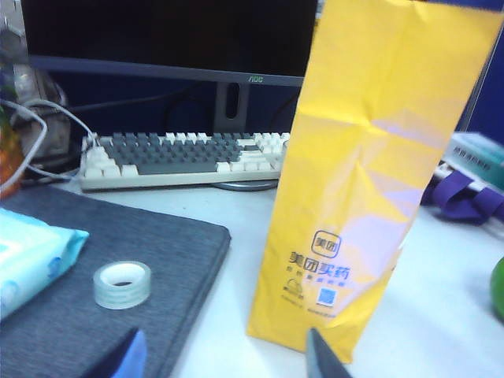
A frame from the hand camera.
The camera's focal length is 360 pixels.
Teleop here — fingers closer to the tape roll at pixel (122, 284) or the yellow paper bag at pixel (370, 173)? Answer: the yellow paper bag
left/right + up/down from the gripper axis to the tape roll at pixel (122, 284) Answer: left by 0.112 m, down by 0.147 m
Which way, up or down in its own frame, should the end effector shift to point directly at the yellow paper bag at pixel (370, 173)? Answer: down
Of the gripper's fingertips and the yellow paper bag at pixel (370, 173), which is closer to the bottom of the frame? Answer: the gripper's fingertips
